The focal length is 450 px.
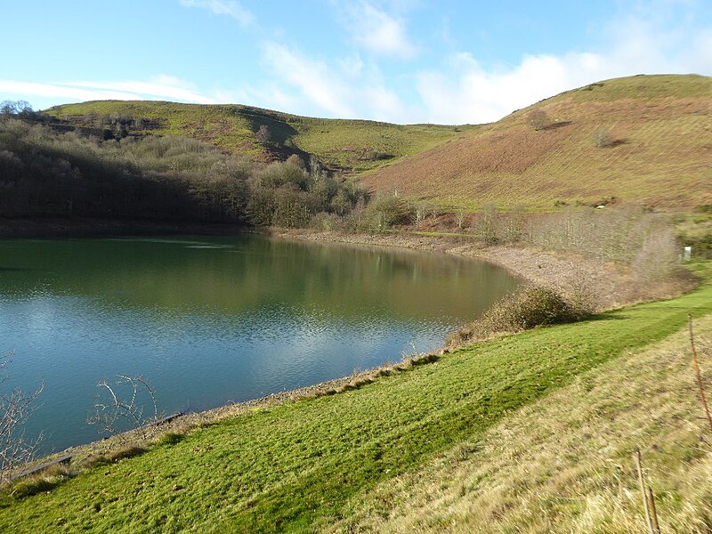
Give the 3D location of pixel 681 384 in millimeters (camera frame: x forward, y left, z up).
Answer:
(8961, -6508, -2359)

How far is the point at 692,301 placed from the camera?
73.7ft

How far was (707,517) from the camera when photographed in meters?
3.48

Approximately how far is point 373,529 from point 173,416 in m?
10.5

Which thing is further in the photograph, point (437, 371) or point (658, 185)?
point (658, 185)

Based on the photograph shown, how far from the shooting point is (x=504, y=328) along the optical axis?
22.3 metres

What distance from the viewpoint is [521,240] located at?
223ft

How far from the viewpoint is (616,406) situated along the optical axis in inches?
348

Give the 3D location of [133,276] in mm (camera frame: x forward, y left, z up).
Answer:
(40938, 20294, -854)

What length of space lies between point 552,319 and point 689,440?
17.0 metres

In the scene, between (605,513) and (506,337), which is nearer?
(605,513)

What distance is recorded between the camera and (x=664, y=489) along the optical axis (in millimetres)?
4156

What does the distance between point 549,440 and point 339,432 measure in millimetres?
4627

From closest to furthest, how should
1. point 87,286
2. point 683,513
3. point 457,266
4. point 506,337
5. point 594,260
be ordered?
point 683,513 → point 506,337 → point 87,286 → point 594,260 → point 457,266

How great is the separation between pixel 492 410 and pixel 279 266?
144 ft

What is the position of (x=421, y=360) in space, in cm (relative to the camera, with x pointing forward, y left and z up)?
(1800, -263, -377)

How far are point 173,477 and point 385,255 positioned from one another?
59.8m

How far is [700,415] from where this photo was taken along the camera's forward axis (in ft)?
22.4

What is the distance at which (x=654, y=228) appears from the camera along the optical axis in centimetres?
3525

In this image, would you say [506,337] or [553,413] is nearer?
[553,413]

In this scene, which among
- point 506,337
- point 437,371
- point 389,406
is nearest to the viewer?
point 389,406

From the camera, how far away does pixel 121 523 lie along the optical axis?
7.67 m

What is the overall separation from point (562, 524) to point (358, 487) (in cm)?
434
